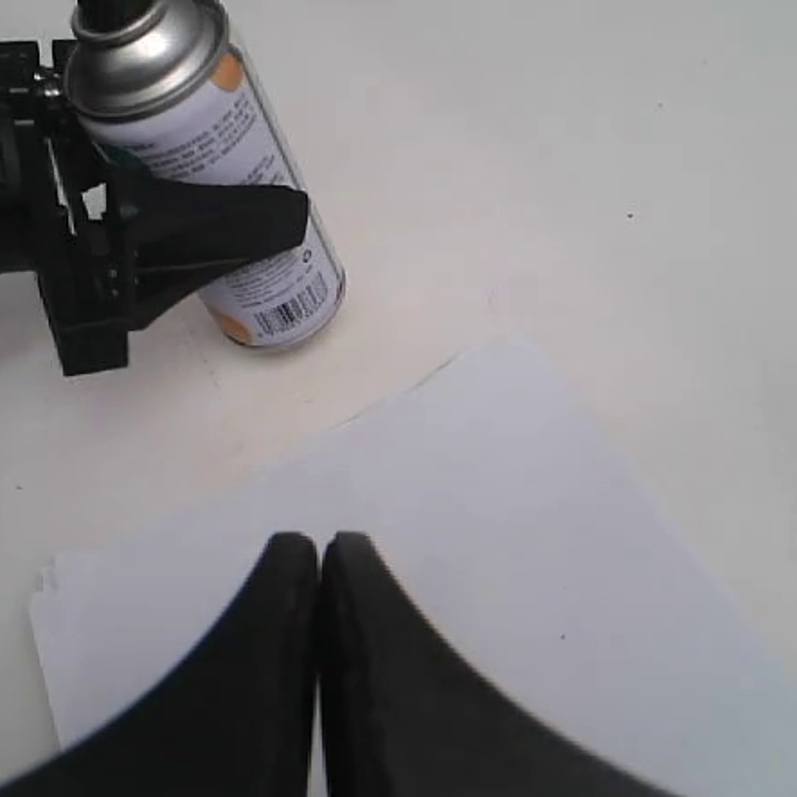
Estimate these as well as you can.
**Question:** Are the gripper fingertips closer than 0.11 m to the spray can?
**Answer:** No.

